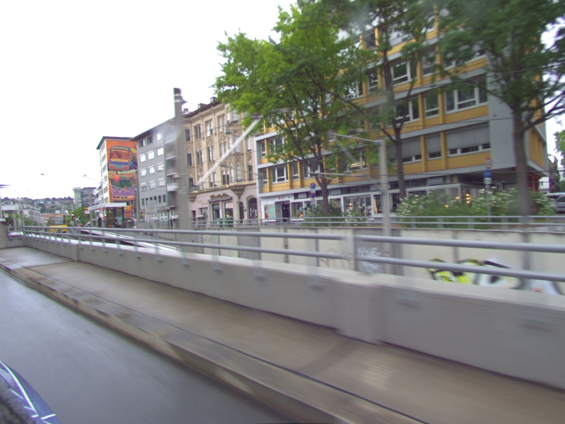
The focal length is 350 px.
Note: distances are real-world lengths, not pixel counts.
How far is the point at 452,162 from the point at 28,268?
26481 millimetres

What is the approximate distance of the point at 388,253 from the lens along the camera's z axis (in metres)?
12.2

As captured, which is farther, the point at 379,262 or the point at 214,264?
the point at 214,264

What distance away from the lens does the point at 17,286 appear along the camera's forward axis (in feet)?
27.5

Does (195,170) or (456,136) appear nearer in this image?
(456,136)

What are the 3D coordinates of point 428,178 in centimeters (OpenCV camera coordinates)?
(1192, -269, 2829)

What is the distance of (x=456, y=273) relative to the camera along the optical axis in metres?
11.0

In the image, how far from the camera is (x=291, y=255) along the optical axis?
16.3 m

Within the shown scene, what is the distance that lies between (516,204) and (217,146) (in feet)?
128

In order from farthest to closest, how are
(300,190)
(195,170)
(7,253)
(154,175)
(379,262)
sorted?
(154,175)
(195,170)
(300,190)
(7,253)
(379,262)

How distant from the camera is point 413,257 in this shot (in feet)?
39.1

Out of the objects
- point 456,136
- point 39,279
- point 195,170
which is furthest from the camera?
point 195,170

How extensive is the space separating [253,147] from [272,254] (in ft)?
94.4

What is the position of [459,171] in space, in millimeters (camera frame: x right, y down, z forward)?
(13153, -2898, 25596)

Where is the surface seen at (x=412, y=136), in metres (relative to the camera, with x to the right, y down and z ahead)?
(10.60, -5.96, 28.16)

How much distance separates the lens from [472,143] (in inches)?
999

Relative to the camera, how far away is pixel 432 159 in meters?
27.7

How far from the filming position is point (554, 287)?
913 cm

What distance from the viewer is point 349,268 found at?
13939 millimetres

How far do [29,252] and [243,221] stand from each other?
9440mm

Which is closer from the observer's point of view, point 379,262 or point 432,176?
point 379,262

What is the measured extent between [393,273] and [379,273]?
787mm

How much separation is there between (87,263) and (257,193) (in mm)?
33175
